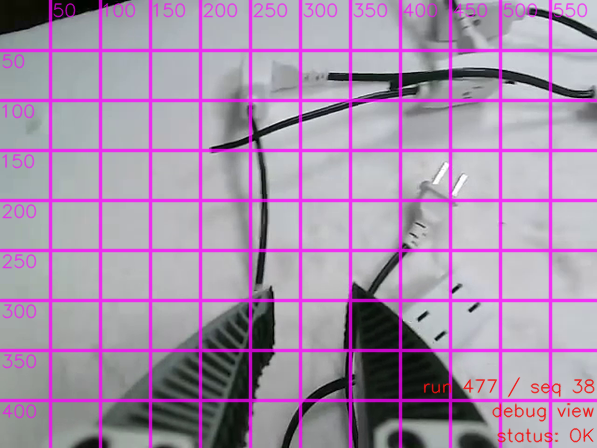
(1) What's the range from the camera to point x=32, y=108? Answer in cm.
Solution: 27.5
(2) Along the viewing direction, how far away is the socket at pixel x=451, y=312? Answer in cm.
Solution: 20.3
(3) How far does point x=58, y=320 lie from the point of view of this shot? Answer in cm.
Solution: 22.2
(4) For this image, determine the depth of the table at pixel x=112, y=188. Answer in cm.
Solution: 24.7
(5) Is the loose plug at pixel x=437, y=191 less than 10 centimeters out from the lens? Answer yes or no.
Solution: No
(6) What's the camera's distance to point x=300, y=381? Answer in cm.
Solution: 19.8
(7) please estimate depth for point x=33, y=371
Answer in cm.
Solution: 21.3
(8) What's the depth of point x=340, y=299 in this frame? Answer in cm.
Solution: 21.1
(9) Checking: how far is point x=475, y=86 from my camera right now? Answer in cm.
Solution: 23.3
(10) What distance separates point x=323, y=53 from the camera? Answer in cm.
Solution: 26.6
